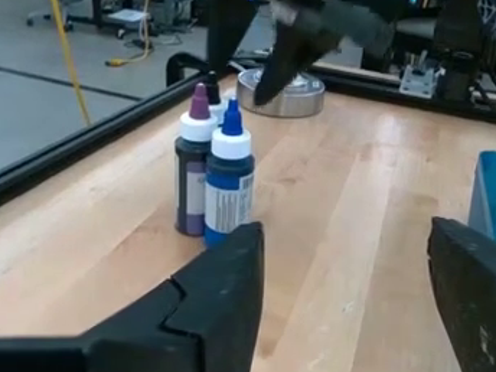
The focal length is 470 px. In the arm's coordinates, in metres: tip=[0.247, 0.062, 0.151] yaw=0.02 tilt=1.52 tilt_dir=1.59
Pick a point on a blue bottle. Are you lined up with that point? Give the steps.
Blue bottle: at (229, 165)
Where the gripper would land, going straight down: below the picture
Error right in the picture ≈ -0.050 m
Error up in the picture ≈ 0.197 m
Picture right, in the arm's axes = (cos(yaw), sin(yaw)) = (cos(0.02), sin(0.02)) = (1.000, 0.020)
Picture up, in the arm's axes = (-sin(yaw), cos(yaw)) = (-0.020, 1.000)
Move = error right × picture right + error up × picture up = -0.050 × (1.000, 0.020) + 0.197 × (-0.020, 1.000) = (-0.054, 0.196) m
Goal = tip + move = (0.247, 0.062) + (-0.054, 0.196) = (0.193, 0.258) m
Length of the move = √((-0.054)² + 0.196²) = 0.203 m
Lined up (within 0.02 m)? 0.203 ≥ 0.02, so no
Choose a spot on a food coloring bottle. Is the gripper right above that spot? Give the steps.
Food coloring bottle: at (198, 123)
Where the gripper would land, going straight down: below the picture
Error right in the picture ≈ -0.078 m
Error up in the picture ≈ 0.223 m
Picture right, in the arm's axes = (cos(yaw), sin(yaw)) = (cos(0.02), sin(0.02)) = (1.000, 0.020)
Picture up, in the arm's axes = (-sin(yaw), cos(yaw)) = (-0.020, 1.000)
Move = error right × picture right + error up × picture up = -0.078 × (1.000, 0.020) + 0.223 × (-0.020, 1.000) = (-0.082, 0.221) m
Goal = tip + move = (0.247, 0.062) + (-0.082, 0.221) = (0.165, 0.283) m
Length of the move = √((-0.082)² + 0.221²) = 0.236 m
Lined up (within 0.02 m)? 0.236 ≥ 0.02, so no
